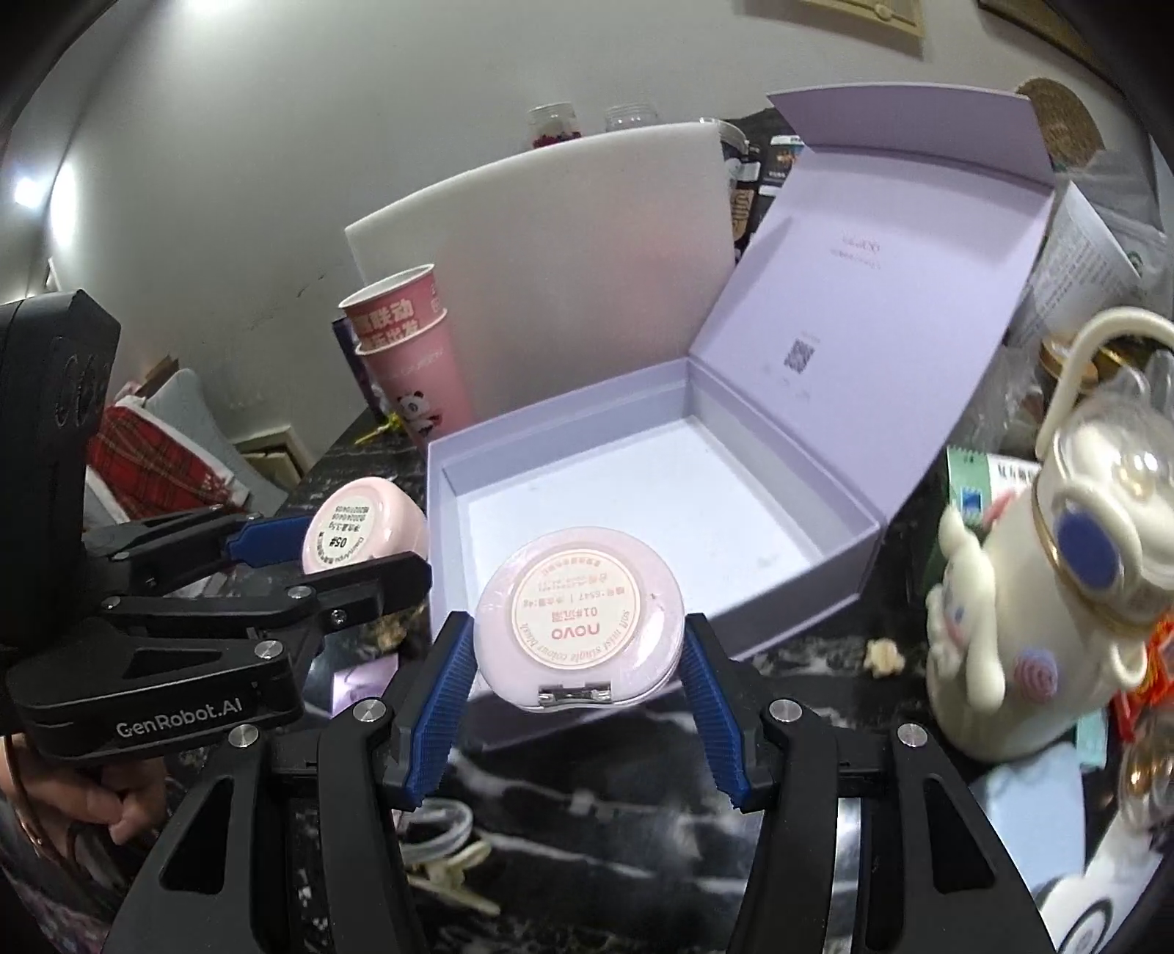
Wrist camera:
(1) After a quarter turn to the right, which edge would the lilac box at pixel <764, 459> be closer to, the top or bottom?
Solution: bottom
(2) Should a centred tool travel away from or towards the left side of the frame to grab the lilac box at pixel <764, 459>?
Solution: away from
